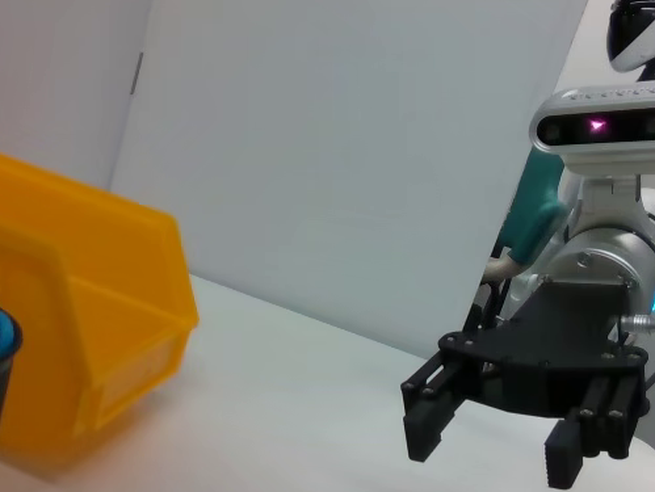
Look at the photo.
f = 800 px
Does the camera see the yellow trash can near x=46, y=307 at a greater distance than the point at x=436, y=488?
No
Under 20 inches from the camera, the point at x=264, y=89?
No
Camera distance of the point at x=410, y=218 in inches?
31.5 inches or so.
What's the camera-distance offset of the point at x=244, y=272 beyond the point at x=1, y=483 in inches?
I'd say 17.7 inches.
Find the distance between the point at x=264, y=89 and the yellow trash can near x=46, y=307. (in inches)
roughly 18.3 inches
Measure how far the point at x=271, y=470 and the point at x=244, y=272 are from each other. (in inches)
14.7 inches
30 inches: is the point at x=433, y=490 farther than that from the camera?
No
